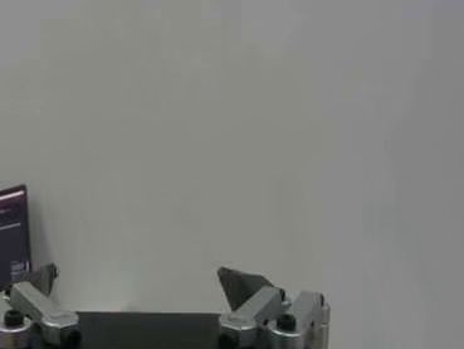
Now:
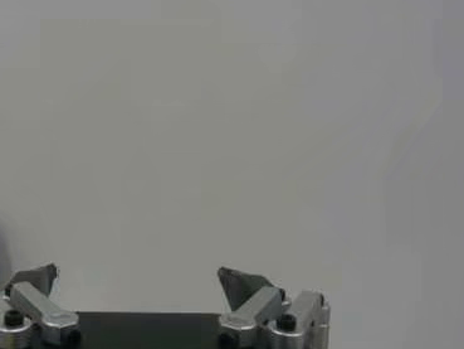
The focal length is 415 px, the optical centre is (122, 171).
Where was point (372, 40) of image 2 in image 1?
[423, 14]
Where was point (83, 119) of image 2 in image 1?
[118, 96]
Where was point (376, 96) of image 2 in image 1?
[424, 72]
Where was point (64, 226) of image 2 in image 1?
[98, 202]
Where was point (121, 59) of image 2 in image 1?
[157, 36]
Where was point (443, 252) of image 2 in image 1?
out of view
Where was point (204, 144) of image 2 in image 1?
[240, 122]
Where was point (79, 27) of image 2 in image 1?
[115, 4]
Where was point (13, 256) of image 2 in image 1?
[48, 230]
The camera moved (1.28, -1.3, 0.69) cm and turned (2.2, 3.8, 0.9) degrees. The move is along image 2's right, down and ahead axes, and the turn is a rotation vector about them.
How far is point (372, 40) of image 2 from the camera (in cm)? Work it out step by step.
Match in image 1: (423, 14)
Lens distortion: small
Without the rotation = (423, 14) rotated by (-2.2, -3.8, -0.9) degrees = (377, 34)
Shift in y = 34 − 40 = -6 px, too small to triangulate
Estimated depth ≈ 66.5 cm
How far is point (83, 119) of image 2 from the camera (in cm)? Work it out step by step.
Match in image 1: (118, 96)
Lens distortion: small
Without the rotation = (118, 96) rotated by (-2.2, -3.8, -0.9) degrees = (89, 112)
Shift in y = 112 − 119 = -7 px, too small to triangulate
Estimated depth ≈ 82.9 cm
